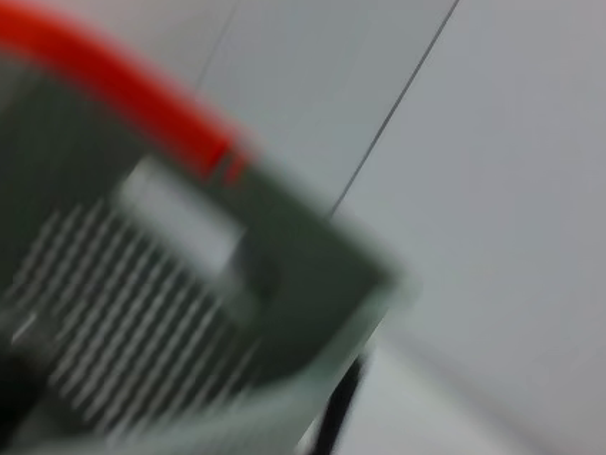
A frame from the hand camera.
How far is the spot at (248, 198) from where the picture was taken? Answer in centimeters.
roughly 42.7 centimeters
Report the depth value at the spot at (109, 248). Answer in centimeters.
roughly 45.9 centimeters
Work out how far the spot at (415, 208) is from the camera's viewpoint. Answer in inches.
roughly 37.1 inches
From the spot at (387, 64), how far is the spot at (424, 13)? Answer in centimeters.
roughly 6.1 centimeters
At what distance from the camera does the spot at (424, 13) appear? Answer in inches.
roughly 33.9 inches
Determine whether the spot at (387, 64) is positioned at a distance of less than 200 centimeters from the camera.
yes
